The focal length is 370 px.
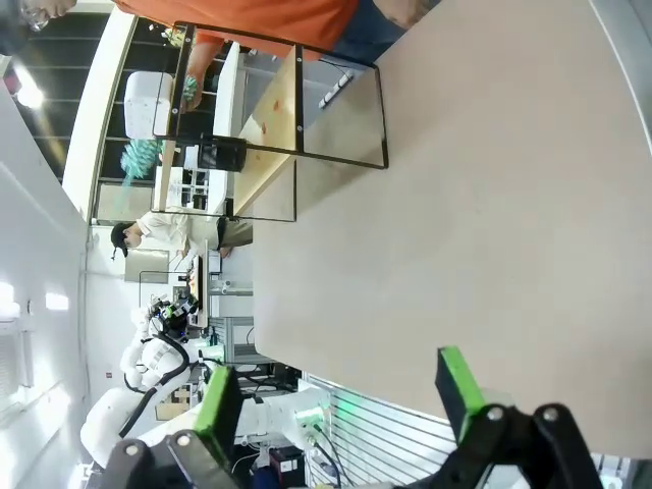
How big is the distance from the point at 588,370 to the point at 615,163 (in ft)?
0.632

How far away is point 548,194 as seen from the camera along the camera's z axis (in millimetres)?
322

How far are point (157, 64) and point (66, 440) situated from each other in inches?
233.86

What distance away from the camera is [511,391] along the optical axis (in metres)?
0.346

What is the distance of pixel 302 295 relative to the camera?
0.875 metres

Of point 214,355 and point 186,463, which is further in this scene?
point 214,355

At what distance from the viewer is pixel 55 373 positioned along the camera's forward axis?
137.46 inches

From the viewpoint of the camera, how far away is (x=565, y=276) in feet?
0.991

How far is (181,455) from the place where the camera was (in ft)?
0.290

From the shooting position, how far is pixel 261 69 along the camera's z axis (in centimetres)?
217.6

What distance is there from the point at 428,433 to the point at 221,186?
6.140ft

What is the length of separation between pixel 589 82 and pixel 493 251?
0.218m

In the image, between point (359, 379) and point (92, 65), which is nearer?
point (359, 379)

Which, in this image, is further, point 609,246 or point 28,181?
point 28,181

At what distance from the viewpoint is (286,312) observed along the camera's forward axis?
963 millimetres

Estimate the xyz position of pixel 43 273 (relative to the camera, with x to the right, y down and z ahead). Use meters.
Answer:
(-3.177, 0.240, 3.230)

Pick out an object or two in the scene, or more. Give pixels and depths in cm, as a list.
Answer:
- shelf (267, 121): 63.8 cm

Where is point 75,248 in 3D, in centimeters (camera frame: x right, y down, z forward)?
(-376.4, -6.1, 460.2)
